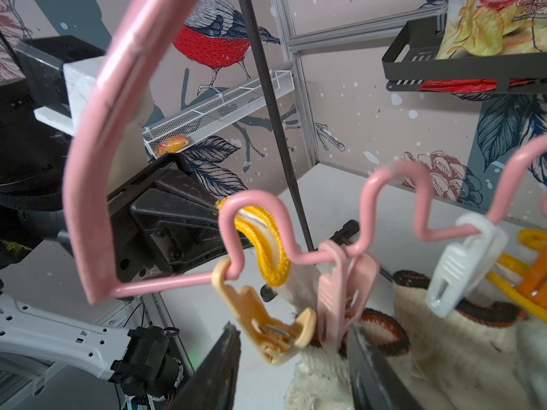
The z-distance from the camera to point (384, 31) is 51.4 centimetres.
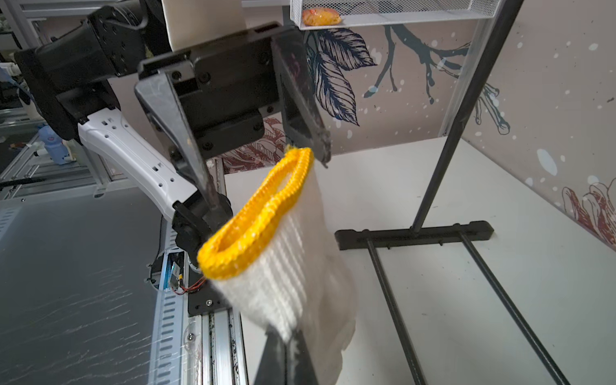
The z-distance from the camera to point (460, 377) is 40.6 centimetres.
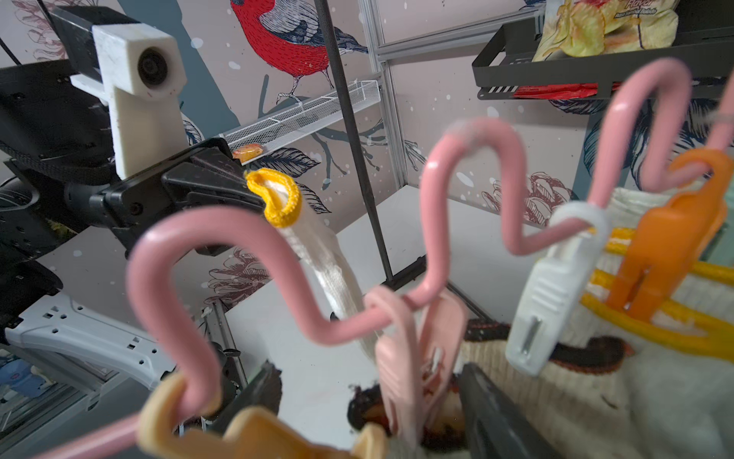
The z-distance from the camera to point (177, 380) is 7.3 centimetres.
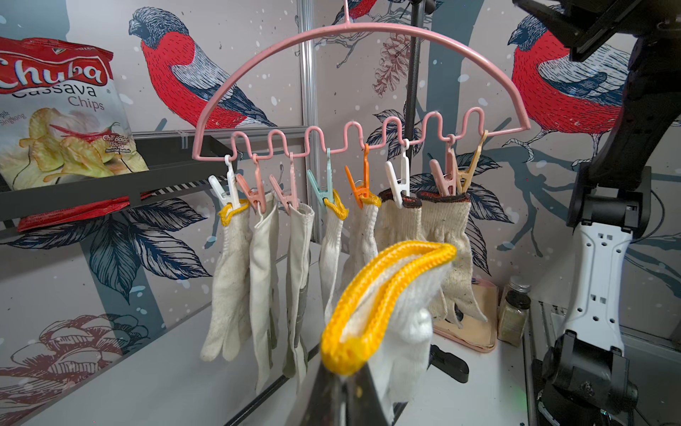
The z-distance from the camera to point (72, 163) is 33.4 centimetres.
